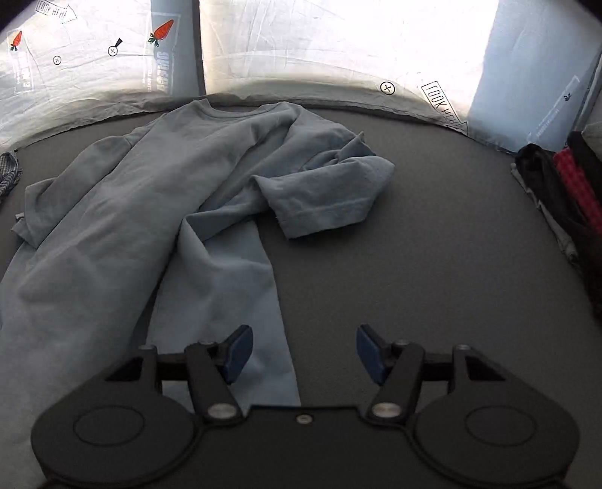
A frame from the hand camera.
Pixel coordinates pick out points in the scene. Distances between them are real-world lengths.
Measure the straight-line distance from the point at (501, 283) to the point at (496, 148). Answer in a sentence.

The segment joining the point at (501, 283) and the point at (496, 148) has a length of 380 mm.

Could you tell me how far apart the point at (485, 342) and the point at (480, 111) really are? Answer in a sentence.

The Euclidean distance from the point at (485, 342) to the point at (480, 111) measures 478 mm.

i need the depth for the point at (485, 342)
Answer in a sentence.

The point at (485, 342) lies at roughly 211 mm from the camera.

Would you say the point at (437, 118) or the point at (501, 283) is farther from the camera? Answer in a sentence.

For the point at (437, 118) versus the point at (501, 283), the deeper object is the point at (437, 118).

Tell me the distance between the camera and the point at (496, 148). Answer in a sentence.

From where the picture was taken, the point at (496, 148) is about 456 mm away.

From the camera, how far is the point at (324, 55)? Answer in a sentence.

The camera's distance to the point at (324, 55) comes out to 397 mm.

